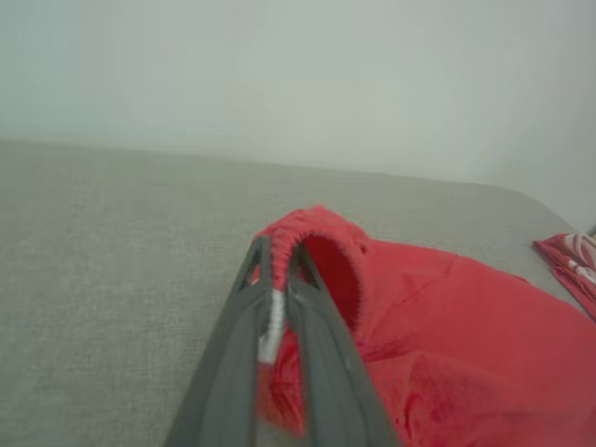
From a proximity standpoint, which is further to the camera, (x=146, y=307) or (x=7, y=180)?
(x=7, y=180)

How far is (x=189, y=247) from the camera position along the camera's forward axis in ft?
0.700

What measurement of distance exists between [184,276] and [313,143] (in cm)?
42.2

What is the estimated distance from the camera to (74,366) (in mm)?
136

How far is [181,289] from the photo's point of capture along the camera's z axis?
18.6 centimetres

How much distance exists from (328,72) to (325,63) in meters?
0.015

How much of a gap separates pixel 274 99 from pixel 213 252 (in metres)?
0.345

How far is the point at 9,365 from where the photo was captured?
0.126 meters

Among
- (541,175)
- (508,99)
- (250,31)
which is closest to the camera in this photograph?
(250,31)

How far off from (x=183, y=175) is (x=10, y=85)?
12.43 inches

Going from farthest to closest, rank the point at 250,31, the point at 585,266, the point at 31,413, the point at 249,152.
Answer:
the point at 249,152 > the point at 250,31 > the point at 585,266 > the point at 31,413

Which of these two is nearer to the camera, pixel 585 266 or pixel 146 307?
pixel 146 307

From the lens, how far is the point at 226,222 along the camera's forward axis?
0.812ft

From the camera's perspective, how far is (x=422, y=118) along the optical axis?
59.5 cm

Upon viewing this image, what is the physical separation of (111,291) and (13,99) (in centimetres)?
40.0

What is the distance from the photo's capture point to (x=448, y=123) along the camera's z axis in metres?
0.622

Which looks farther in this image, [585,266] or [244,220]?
[585,266]

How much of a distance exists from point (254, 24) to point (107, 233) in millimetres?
354

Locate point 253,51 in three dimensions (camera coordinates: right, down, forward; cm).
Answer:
(-6.4, -24.9, 42.2)

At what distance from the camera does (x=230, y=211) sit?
0.852 ft

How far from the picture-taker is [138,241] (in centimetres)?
20.2

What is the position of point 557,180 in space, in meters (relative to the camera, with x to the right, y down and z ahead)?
(0.713, -0.117, 0.880)

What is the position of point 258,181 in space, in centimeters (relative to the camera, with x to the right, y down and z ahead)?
(-4.3, -4.4, 31.7)
